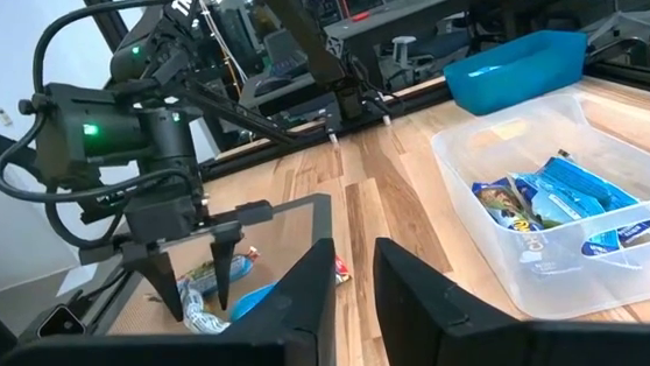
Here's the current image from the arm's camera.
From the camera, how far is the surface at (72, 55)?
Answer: ~3.156 metres
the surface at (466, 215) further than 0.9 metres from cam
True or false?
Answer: False
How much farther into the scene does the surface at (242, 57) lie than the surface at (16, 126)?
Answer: ~0.924 metres
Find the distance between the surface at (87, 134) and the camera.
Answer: ~0.301 metres
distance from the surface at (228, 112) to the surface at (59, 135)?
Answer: ~0.464 metres
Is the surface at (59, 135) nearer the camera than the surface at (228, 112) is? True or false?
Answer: True
